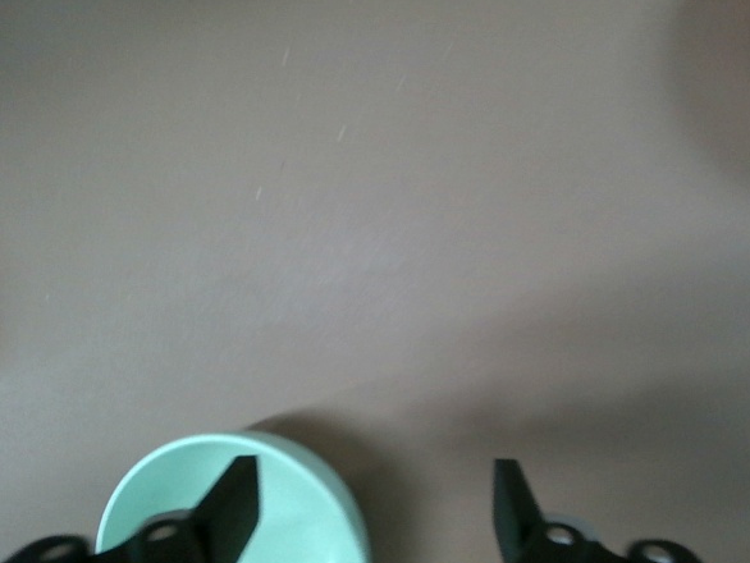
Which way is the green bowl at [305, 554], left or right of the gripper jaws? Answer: left
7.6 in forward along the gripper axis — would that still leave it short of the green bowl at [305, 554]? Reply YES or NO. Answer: NO
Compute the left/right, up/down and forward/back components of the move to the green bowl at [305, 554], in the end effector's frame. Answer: left by 1.9 in / down by 3.7 in / forward by 3.9 in
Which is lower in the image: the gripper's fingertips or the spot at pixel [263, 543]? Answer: the spot at pixel [263, 543]
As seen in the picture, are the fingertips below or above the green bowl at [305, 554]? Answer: above
